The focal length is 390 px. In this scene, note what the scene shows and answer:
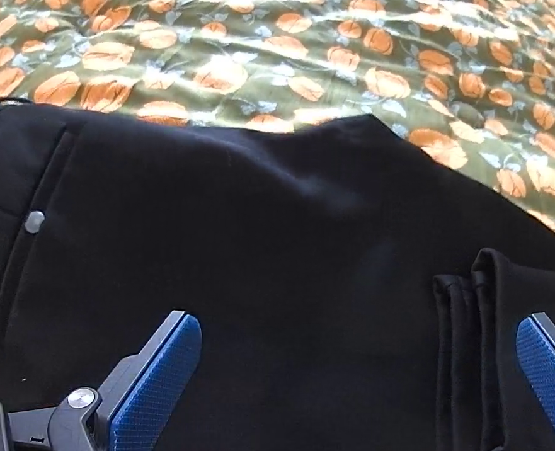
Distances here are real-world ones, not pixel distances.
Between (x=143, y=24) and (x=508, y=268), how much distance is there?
1.308 ft

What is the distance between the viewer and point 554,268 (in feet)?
0.768

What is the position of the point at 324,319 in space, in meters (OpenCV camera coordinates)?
(0.023, 0.050, 0.199)

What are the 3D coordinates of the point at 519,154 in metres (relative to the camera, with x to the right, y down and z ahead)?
(0.230, -0.068, 0.317)

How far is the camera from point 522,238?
9.28 inches

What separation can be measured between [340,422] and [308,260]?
9.0 cm

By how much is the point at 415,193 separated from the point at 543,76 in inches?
14.34

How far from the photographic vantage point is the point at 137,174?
0.202 m

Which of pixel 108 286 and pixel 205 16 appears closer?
pixel 108 286

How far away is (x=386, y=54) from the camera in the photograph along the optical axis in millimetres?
369

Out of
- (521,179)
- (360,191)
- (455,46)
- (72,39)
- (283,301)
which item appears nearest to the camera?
(283,301)

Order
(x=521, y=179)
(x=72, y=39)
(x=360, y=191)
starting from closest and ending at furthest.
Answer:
1. (x=360, y=191)
2. (x=521, y=179)
3. (x=72, y=39)

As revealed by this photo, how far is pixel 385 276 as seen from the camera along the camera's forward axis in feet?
0.711

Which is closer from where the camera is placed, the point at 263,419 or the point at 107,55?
the point at 263,419

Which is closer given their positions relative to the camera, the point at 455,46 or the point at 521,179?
the point at 521,179

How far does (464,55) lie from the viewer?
39.8cm

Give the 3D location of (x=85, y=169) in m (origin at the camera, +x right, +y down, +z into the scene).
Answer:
(-0.113, -0.030, 0.205)

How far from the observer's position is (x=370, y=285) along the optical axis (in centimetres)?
21.3

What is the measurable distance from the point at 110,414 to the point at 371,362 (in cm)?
14.8

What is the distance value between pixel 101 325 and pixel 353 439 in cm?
13.4

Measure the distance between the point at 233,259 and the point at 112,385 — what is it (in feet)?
0.420

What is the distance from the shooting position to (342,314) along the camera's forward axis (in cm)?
20.2

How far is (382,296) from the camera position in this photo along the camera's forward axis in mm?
210
